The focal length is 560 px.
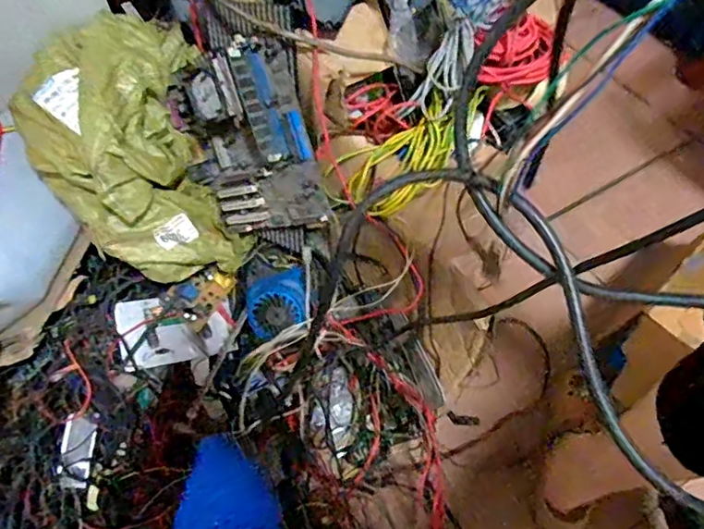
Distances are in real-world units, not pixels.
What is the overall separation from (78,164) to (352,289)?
15.62 inches

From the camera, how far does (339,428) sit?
33.46 inches

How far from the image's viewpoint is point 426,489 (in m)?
0.830

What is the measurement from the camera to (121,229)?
0.722 meters

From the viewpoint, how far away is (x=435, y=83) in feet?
2.373

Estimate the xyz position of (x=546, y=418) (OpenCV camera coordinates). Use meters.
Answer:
(0.291, 0.230, 0.837)

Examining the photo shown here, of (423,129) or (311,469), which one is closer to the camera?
(423,129)

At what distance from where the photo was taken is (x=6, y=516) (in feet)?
2.076

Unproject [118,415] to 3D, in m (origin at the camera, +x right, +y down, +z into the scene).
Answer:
(-0.313, 0.203, 0.749)

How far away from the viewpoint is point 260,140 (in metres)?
0.687

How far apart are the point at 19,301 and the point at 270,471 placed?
41.0cm

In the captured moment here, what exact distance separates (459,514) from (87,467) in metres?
0.513

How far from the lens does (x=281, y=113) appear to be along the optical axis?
2.229 ft

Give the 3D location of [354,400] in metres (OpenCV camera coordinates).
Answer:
(0.004, 0.212, 0.868)

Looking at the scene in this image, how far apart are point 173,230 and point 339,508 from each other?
0.456m

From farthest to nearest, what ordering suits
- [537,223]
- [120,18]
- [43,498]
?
[120,18] → [43,498] → [537,223]

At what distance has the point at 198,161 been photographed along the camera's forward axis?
813 mm

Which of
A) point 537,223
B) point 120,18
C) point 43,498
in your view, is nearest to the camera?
point 537,223

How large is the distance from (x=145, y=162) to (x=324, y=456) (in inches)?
19.04

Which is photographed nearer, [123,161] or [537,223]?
[537,223]

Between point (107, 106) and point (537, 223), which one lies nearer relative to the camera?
point (537, 223)

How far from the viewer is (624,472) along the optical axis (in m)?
0.783

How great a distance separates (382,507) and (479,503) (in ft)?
0.466
